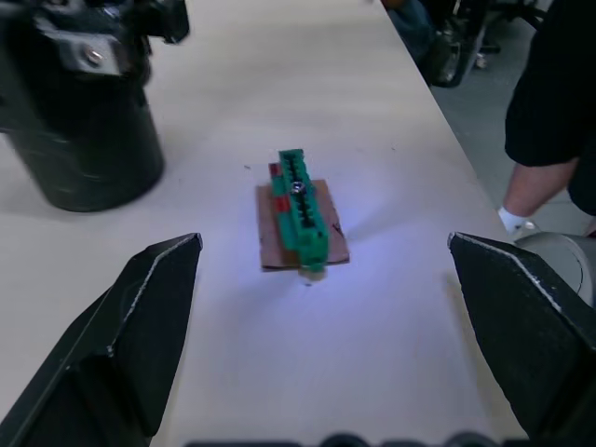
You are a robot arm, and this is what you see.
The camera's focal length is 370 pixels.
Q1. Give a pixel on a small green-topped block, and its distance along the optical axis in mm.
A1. (300, 210), 118 millimeters

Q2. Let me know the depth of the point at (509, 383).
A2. about 74 millimeters

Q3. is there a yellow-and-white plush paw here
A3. no

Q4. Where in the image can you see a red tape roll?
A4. red tape roll not found

